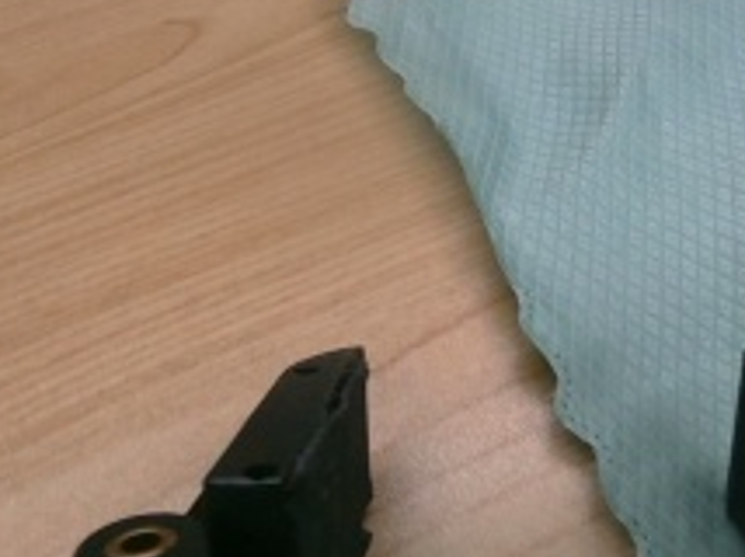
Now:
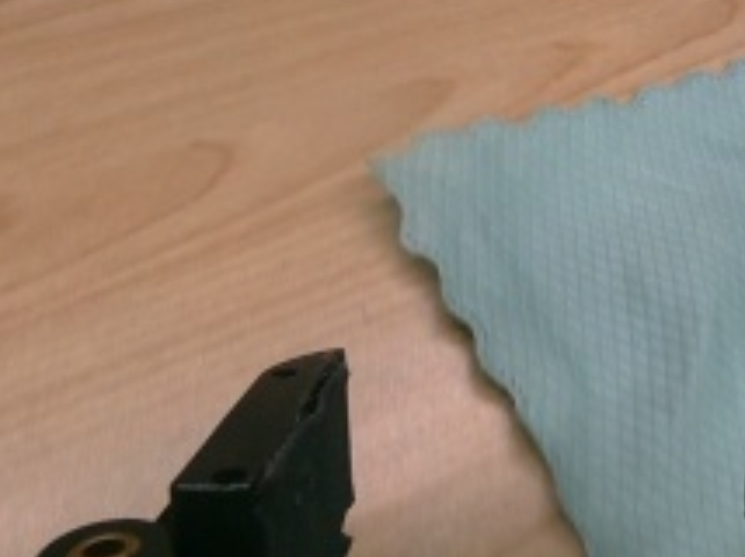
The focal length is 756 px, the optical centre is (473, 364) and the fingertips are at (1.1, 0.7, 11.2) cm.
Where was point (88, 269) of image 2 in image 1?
[63, 122]
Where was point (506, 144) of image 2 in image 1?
out of view
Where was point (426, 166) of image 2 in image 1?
out of view
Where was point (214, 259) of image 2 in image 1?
[178, 107]
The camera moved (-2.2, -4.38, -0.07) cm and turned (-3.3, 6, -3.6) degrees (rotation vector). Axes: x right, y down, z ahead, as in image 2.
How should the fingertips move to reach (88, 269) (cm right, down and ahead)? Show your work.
Same point in image 1: (63, 122)
Lens distortion: small
With the camera's turn undone = (63, 122) rotated by (3.3, -6, 3.6) degrees = (-38, 25)
Parallax in y = 25 - 269 = -244 px
Pixels from centre = 25 - 364 = -339 px
Depth = (focal length * move down - pixels from centre * move ahead) / parallax = (756 * (-4.38) - (-339) * (-0.07)) / (-244) = (-3311.28 - 23.73) / (-244) = -3335.01 / (-244) = 13.7 cm
Right of the camera = (x - centre x) * depth / focal length = (88 - 473) * 13.7 / 756 = -7.0 cm
Down from the camera = (y - centre y) * depth / focal length = (269 - 364) * 13.7 / 756 = -1.7 cm
Offset = (right, down, depth) - fingertips = (-7.0, -1.7, 13.7) - (1.1, 0.7, 11.2) = (-8.1, -2.4, 2.5) cm
Would the fingertips close on that exact spot? no
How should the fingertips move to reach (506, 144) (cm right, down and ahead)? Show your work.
Same point in image 1: out of view, so can't triangulate
Depth by eye ≈ 16.0 cm
Right of the camera = (x - centre x) * depth / focal length = (506 - 473) * 16.0 / 756 = 0.7 cm
Down from the camera = (y - centre y) * depth / focal length = (144 - 364) * 16.0 / 756 = -4.7 cm
Offset = (right, down, depth) - fingertips = (0.7, -4.7, 16.0) - (1.1, 0.7, 11.2) = (-0.4, -5.4, 4.8) cm
Would the fingertips close on that exact spot? no
